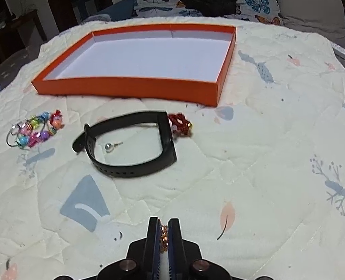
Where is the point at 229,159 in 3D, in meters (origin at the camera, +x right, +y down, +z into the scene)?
(0.047, 0.015, 0.169)

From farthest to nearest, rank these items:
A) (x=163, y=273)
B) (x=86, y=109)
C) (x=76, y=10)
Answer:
(x=76, y=10)
(x=86, y=109)
(x=163, y=273)

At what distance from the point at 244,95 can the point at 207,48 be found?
129 mm

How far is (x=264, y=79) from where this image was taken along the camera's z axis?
247 mm

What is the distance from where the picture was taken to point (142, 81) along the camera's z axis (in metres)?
0.219

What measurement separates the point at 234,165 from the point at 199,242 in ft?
0.228

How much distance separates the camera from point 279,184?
148 mm

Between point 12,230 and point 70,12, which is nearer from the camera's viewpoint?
point 12,230

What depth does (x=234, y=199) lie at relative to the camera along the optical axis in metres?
0.144

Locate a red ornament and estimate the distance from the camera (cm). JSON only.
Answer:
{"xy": [180, 123], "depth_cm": 18.5}

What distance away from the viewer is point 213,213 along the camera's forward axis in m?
0.138

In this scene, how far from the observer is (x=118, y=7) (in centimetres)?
140.8

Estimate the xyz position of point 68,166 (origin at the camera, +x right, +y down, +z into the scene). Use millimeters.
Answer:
(-100, 23, 182)

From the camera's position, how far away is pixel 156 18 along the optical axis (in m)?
0.472

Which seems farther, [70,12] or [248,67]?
[70,12]

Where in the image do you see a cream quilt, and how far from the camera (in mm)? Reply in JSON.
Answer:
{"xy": [263, 171], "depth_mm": 158}

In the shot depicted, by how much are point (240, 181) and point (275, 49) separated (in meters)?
0.285

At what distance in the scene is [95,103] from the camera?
251 millimetres

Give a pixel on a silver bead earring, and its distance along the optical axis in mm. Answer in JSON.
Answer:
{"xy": [110, 147], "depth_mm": 188}

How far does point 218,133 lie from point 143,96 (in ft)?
0.323
